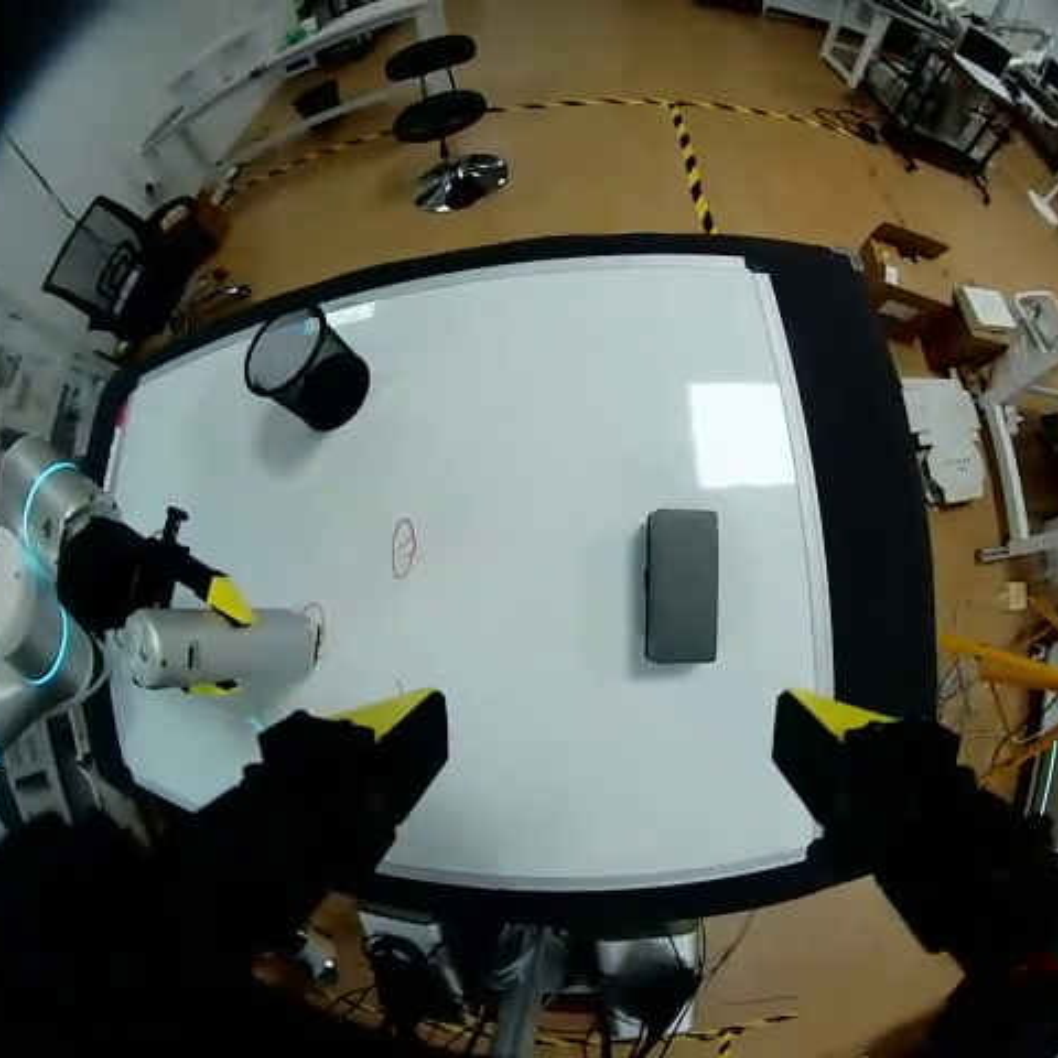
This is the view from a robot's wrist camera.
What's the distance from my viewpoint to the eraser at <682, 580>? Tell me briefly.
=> Measured from the camera, the eraser at <682, 580> is 32.2 centimetres away.
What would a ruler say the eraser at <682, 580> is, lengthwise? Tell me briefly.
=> In real life, the eraser at <682, 580> is about 10.9 centimetres long.
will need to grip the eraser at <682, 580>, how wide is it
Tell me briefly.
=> For the eraser at <682, 580>, the width is 5.3 centimetres.
